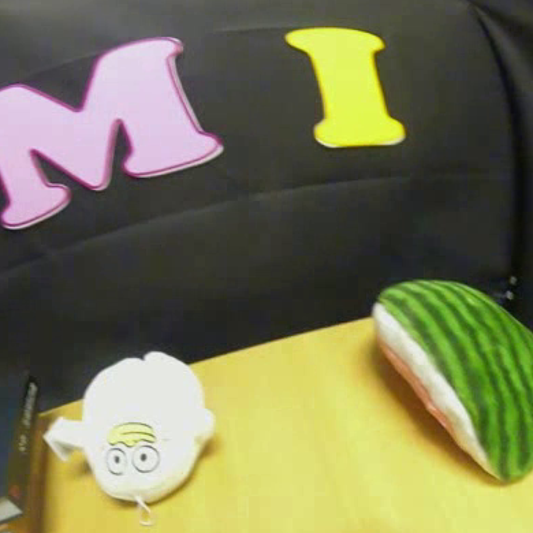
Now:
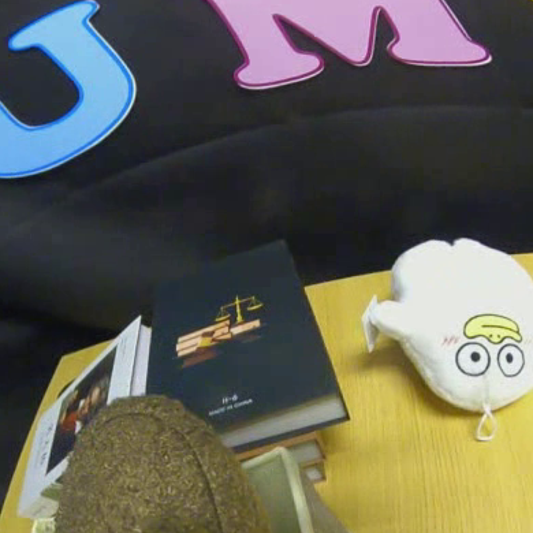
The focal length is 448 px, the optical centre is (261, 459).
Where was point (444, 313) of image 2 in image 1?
[98, 425]
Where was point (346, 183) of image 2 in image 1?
[93, 309]
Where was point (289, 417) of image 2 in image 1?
out of view
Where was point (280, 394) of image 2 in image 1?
out of view
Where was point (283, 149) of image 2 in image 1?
[40, 285]
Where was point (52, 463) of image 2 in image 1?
out of view
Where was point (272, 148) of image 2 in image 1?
[32, 285]
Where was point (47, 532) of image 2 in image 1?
out of view
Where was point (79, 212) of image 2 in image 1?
out of view
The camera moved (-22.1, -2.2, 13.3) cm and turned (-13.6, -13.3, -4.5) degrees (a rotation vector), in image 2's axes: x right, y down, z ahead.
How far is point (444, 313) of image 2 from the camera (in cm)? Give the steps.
In image 1: (98, 425)
Lens distortion: too large to triangulate
Depth by eye ≈ 34.8 cm
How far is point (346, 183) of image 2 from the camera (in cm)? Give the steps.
In image 1: (93, 309)
Lens distortion: too large to triangulate
Depth by eye ≈ 51.2 cm
